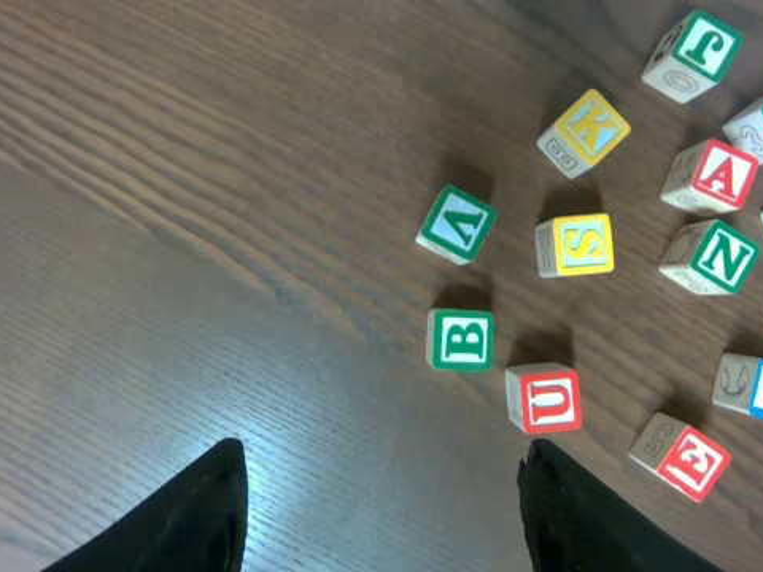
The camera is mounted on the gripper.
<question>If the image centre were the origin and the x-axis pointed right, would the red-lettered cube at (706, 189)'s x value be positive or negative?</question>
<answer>positive</answer>
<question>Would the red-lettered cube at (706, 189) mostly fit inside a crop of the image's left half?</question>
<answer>no</answer>
